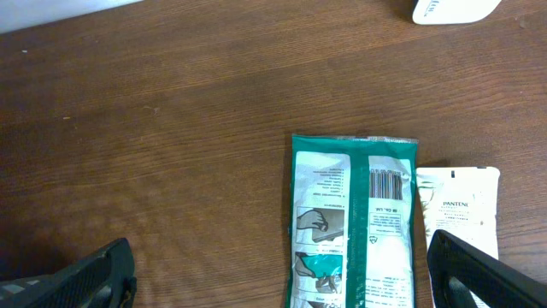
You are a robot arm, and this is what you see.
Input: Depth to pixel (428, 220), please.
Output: Roughly 285 millimeters.
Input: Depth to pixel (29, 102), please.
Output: Roughly 384 millimeters.
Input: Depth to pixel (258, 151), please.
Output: Roughly 340 millimeters.
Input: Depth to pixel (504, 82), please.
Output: Roughly 328 millimeters.
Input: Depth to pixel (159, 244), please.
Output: Roughly 330 millimeters.
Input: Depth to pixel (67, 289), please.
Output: Roughly 65 millimeters.
